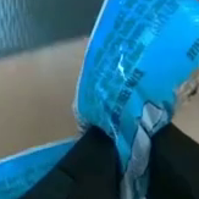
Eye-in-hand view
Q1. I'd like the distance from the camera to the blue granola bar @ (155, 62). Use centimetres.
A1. Somewhere near 9.0 centimetres.

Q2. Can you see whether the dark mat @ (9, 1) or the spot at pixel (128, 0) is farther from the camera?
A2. The dark mat @ (9, 1) is further.

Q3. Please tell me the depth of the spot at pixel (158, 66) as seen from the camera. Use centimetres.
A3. Around 9.0 centimetres.

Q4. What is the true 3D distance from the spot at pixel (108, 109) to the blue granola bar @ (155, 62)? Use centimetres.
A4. It's about 1.5 centimetres.

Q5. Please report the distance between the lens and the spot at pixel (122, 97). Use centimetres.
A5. I'd say 9.3 centimetres.

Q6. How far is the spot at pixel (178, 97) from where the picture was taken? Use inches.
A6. The spot at pixel (178, 97) sits about 3.6 inches away.

